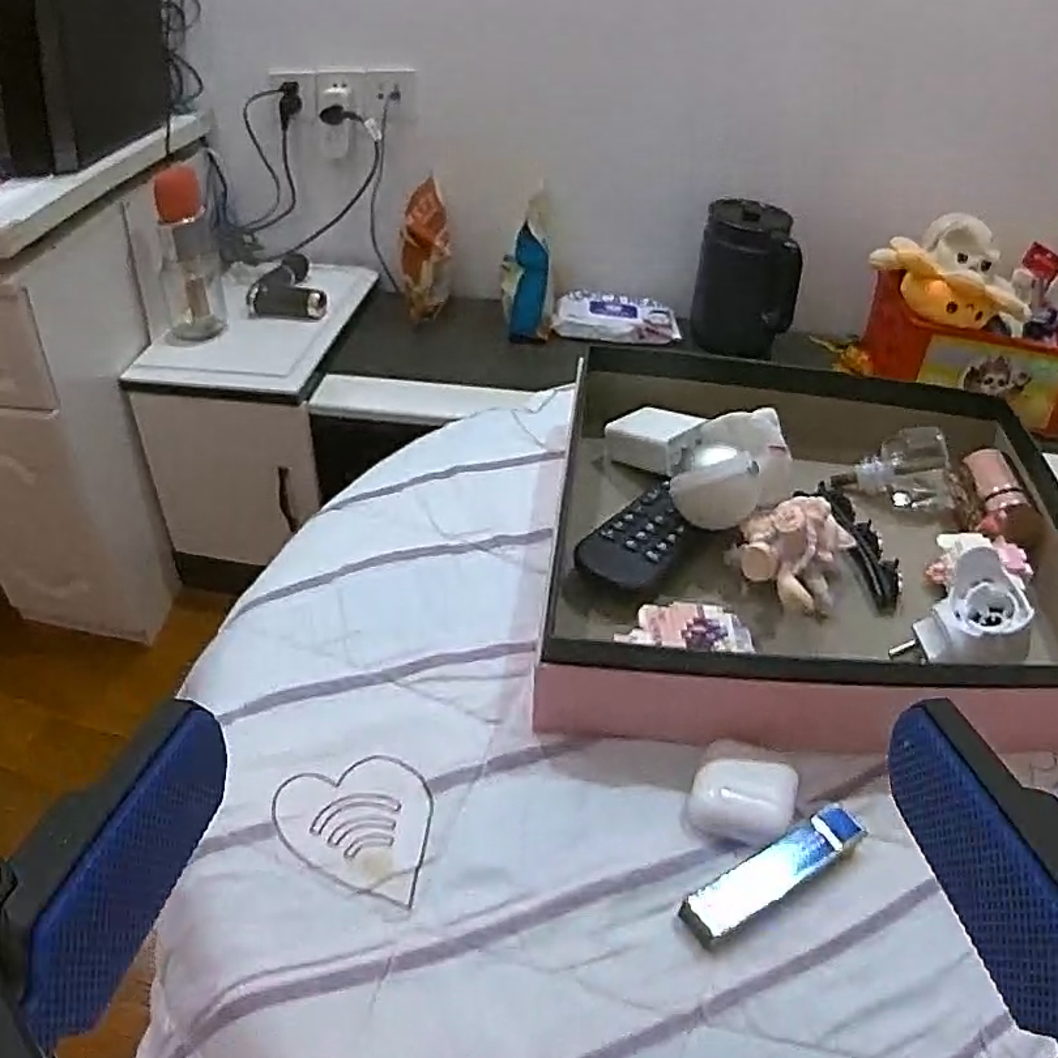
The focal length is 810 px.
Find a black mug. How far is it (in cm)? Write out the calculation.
Location: (743, 278)
Opposite edges: (696, 271), (798, 288)
Size in pixels = √((798 - 696)² + (288 - 271)²) = 103 px
Actual size ≈ 15.4 cm
Distance = focal length · actual size / size in pixels = 810 · 15.4 / 103 = 121.1 cm
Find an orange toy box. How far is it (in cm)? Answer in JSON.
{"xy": [976, 367], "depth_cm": 106.0}
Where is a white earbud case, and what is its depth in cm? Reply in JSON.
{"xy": [743, 794], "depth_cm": 28.6}
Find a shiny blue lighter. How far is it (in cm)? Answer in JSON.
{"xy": [773, 877], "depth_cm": 26.6}
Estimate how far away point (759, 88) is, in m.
1.090
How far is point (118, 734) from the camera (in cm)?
106.4
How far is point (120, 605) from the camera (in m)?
1.150
